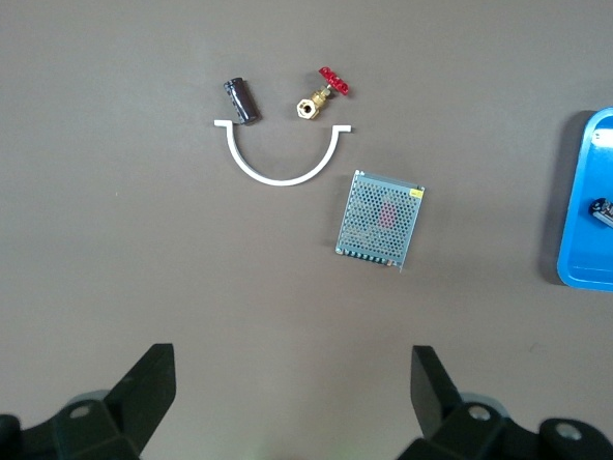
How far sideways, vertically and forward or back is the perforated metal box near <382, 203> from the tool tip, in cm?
10.3 cm right, then 4.3 cm up, then 42.1 cm forward
